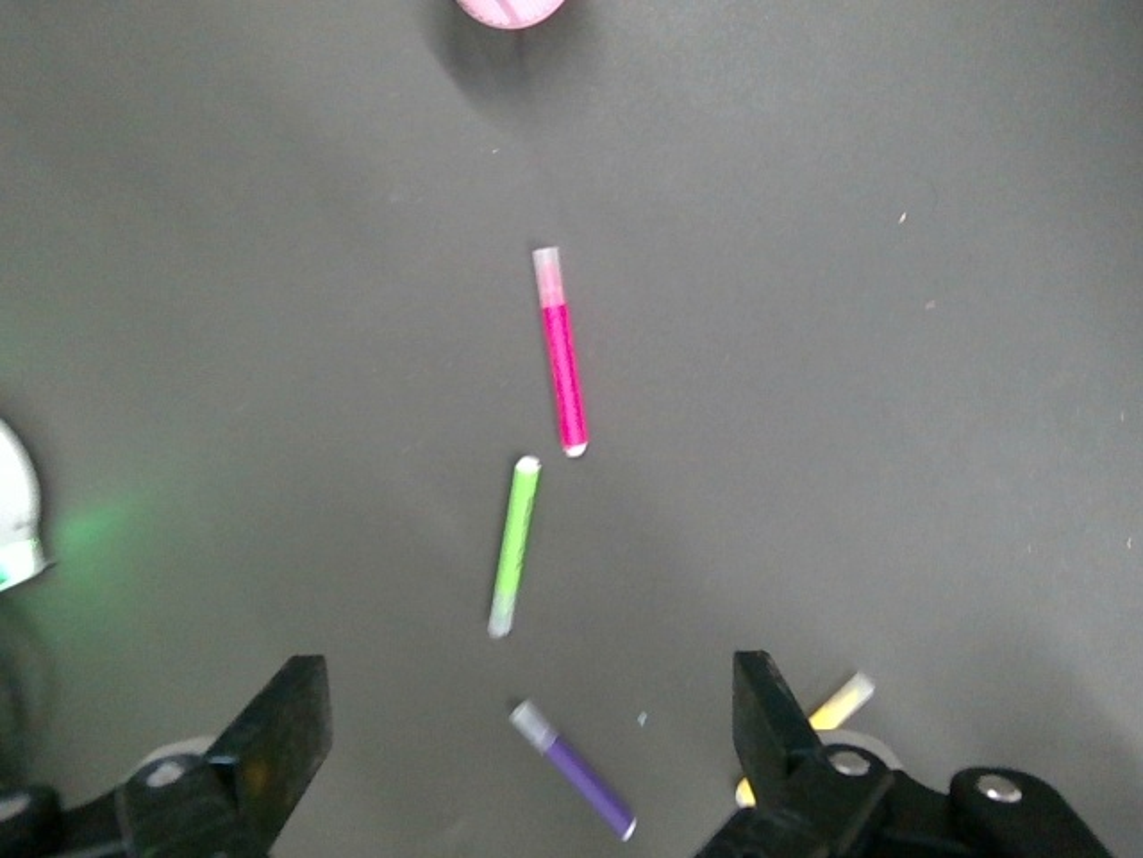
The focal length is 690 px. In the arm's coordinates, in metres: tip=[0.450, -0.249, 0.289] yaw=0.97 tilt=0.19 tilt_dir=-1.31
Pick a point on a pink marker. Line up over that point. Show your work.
Pink marker: at (558, 320)
Spot straight below the gripper: (617, 426)
Gap right in the picture ≈ -0.036 m
Gap up in the picture ≈ 0.070 m
Picture right, in the arm's axes = (cos(yaw), sin(yaw)) = (cos(0.97), sin(0.97)) = (0.565, 0.825)
Picture up, in the arm's axes = (-sin(yaw), cos(yaw)) = (-0.825, 0.565)
Move = gap right · picture right + gap up · picture up = -0.036 · (0.565, 0.825) + 0.070 · (-0.825, 0.565) = (-0.078, 0.010) m
Goal = tip + move = (0.450, -0.249) + (-0.078, 0.010) = (0.372, -0.239) m
Length of the move = √((-0.078)² + 0.010²) = 0.079 m
Lined up before the move (within 0.02 m)? 0.079 ≥ 0.02, so no
